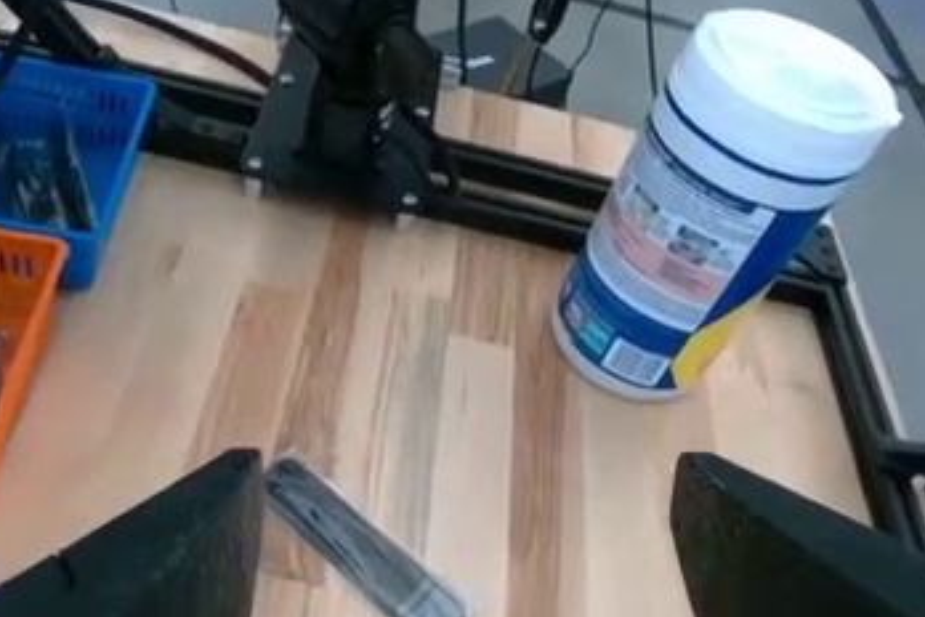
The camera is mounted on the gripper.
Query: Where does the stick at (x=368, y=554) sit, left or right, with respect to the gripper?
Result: left
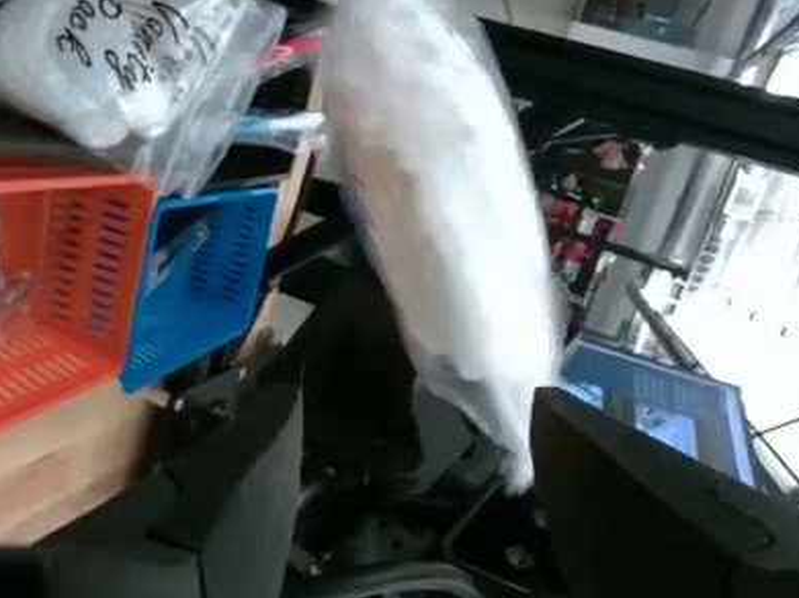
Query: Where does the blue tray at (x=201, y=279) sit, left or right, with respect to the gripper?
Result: left
